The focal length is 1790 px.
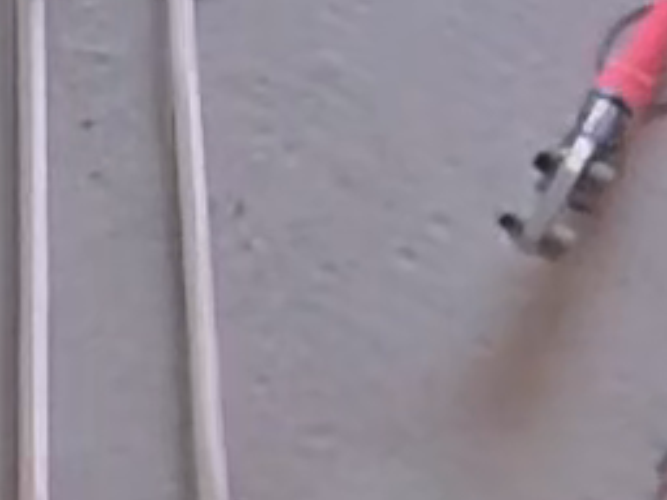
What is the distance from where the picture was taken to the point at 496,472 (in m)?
1.624

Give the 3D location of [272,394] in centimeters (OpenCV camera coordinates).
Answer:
(-5.5, 13.0, 162.1)

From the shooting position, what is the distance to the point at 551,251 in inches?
65.38

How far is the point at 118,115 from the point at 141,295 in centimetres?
19.4

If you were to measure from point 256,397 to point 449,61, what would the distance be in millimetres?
403

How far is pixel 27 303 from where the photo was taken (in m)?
1.643

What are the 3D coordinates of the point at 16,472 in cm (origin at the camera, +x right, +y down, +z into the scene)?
(-27.9, 19.6, 159.1)

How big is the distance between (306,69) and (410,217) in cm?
19.3

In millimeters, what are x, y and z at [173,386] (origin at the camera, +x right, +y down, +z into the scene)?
(-144, 123, 1616)

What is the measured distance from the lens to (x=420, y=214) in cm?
168.0

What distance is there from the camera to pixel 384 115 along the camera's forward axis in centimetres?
173.6

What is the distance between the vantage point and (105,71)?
1.754m

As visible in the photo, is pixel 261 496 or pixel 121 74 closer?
pixel 261 496

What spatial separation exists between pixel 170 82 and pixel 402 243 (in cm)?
28.9

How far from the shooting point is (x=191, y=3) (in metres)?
1.775

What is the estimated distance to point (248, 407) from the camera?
1.614 meters

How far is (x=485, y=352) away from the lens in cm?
165.6

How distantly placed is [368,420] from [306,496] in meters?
0.090

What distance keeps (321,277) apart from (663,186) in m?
0.344

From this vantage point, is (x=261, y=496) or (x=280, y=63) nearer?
(x=261, y=496)
